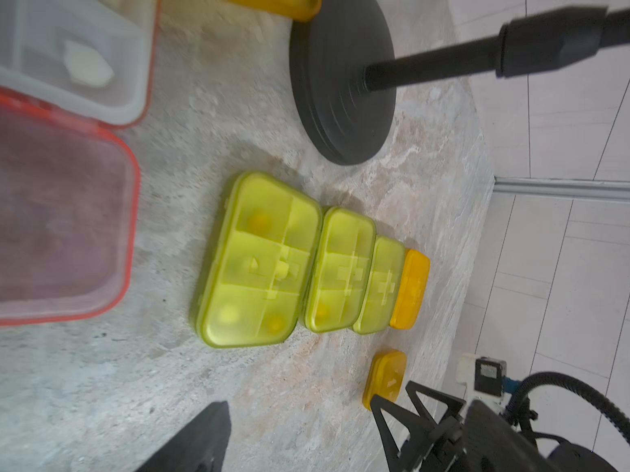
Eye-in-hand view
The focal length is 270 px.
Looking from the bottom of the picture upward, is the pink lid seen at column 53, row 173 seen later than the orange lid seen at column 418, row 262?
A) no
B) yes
B
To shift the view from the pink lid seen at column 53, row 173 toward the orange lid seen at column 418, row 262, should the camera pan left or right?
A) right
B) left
A
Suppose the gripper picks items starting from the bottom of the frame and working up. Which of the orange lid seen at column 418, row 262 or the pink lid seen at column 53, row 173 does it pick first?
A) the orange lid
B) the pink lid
A
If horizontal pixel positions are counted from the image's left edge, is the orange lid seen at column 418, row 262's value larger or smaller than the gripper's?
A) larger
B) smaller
A
